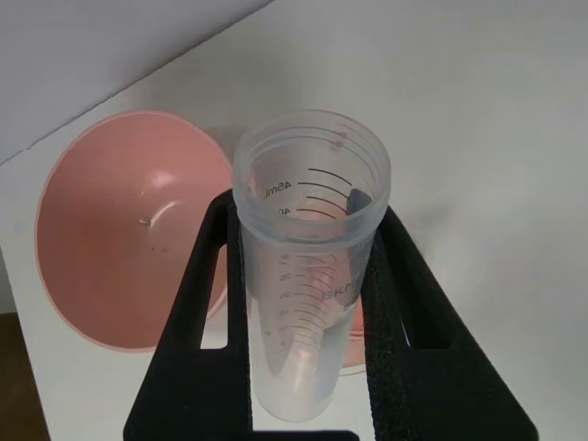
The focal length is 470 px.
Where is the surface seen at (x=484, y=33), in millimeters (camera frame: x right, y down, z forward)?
(124, -123, 316)

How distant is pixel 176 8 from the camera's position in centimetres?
31.9

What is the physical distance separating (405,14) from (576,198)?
16.3 cm

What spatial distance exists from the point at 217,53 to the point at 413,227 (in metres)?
0.200

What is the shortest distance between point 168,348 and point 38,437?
148.3 centimetres

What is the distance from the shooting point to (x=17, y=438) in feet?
4.141

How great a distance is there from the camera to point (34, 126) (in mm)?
373

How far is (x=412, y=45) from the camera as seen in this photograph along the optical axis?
32.6 centimetres

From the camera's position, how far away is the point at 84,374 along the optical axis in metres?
0.368

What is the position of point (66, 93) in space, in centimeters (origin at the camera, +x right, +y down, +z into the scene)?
(-17.7, -9.9, 35.1)

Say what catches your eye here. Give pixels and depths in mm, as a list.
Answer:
- empty red tube (306,269): 105 mm

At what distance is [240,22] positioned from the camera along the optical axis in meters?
0.362

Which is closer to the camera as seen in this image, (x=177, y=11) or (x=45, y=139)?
(x=177, y=11)

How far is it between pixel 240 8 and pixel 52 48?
13.8 centimetres

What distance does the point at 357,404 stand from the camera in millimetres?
313

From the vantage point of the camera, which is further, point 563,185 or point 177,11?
point 177,11

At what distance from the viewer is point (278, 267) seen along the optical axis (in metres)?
0.107
